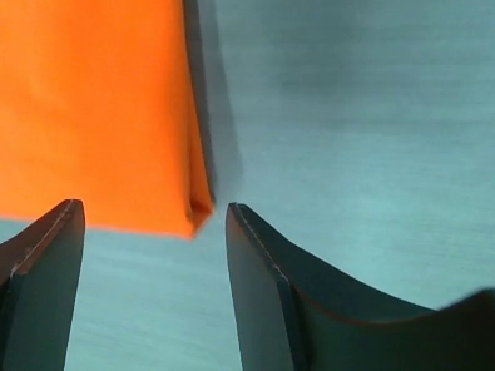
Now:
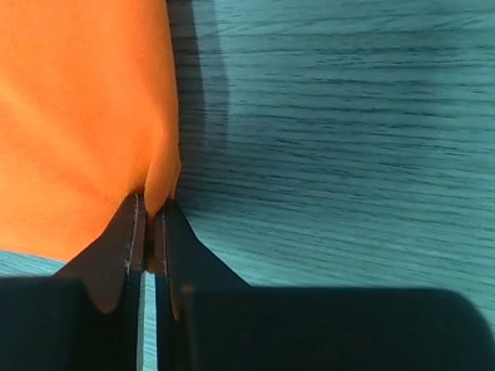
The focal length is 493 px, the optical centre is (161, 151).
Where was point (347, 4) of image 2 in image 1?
[335, 105]
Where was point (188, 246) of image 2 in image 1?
on the gripper
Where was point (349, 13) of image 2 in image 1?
[336, 110]
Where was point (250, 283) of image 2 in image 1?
on the gripper
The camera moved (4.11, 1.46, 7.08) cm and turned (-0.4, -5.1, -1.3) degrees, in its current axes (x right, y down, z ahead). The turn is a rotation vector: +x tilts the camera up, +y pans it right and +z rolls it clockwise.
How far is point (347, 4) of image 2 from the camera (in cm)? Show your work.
Same point in image 1: (335, 105)
Lens distortion: small
Without the rotation = (335, 105) rotated by (0.4, 5.1, 1.3) degrees = (387, 104)
Disparity in y = 104 - 4 = 100 px
Pixels from centre = 104 - 151 = -47 px
Depth = (focal length * move down - pixels from centre * move ahead) / disparity = (493 * 1.46 - (-47) * 7.08) / 100 = (719.78 - (-332.76)) / 100 = 1052.54 / 100 = 10.5 cm
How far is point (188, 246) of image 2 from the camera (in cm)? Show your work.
Same point in image 1: it moves with the camera, so can't triangulate
Estimated depth: about 10.2 cm
